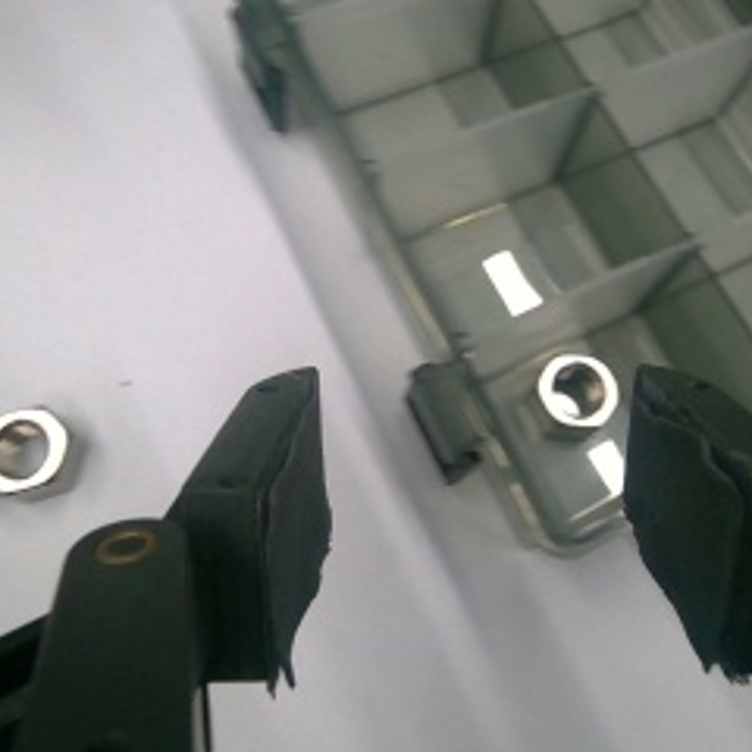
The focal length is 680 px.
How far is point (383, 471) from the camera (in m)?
0.181
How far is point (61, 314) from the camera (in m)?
0.187
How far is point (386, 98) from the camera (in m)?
0.216
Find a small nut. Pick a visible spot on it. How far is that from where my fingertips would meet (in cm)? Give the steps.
Where the fingertips would meet: at (472, 415), depth ~ 11.2 cm
Small nut: at (26, 449), depth ~ 17.5 cm
Forward = object depth - fingertip depth = 17.5 - 11.2 = 6.3 cm
Right of the fingertips ~ -11.0 cm
Down from the fingertips ~ 1.3 cm
Straight-line distance = sqrt(forward**2 + right**2 + down**2) = sqrt(6.3**2 + (-11.0)**2 + 1.3**2) = 12.7 cm
